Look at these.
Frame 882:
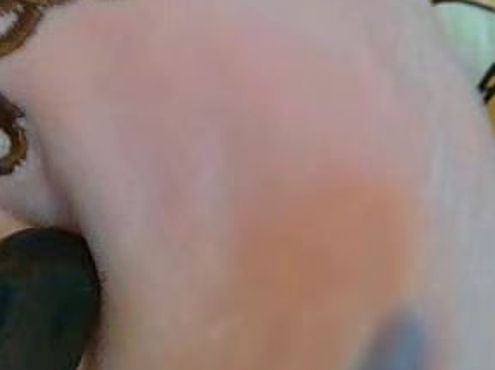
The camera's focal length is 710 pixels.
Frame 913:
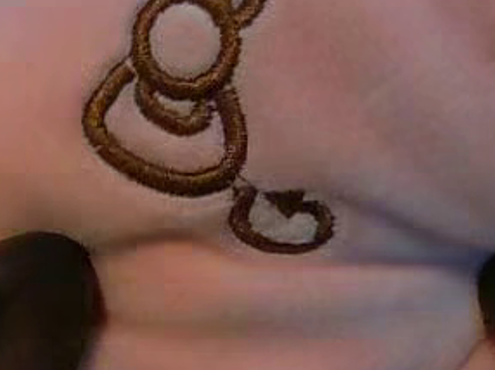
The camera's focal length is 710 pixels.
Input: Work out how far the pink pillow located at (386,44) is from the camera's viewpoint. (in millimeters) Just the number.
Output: 79
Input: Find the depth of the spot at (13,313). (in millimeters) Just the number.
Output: 75
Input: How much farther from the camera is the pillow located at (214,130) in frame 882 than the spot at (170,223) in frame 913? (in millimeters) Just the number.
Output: 25
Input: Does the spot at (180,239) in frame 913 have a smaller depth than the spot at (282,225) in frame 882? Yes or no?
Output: Yes
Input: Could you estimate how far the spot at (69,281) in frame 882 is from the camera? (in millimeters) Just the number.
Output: 92
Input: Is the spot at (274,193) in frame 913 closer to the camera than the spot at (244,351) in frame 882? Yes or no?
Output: Yes
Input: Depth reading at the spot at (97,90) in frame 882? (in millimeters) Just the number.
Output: 108
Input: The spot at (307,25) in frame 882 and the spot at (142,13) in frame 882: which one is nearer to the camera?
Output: spot at (142,13) in frame 882
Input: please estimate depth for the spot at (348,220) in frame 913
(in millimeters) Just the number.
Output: 88
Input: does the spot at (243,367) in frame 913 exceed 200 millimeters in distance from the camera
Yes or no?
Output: No
